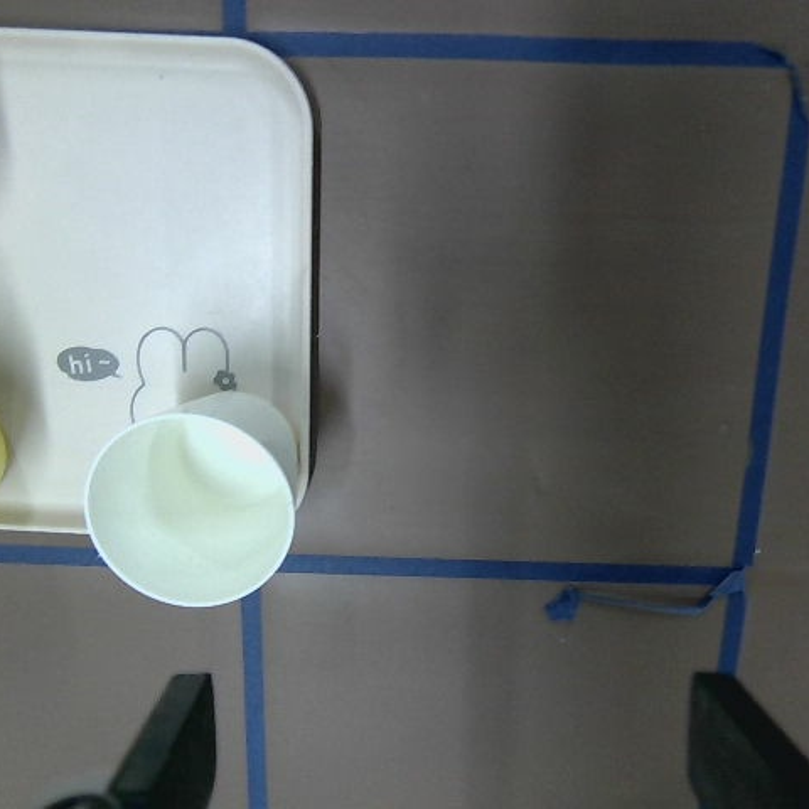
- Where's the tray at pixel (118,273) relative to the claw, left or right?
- My answer: left.
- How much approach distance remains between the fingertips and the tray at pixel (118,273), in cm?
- 20.1cm in the pointing direction.
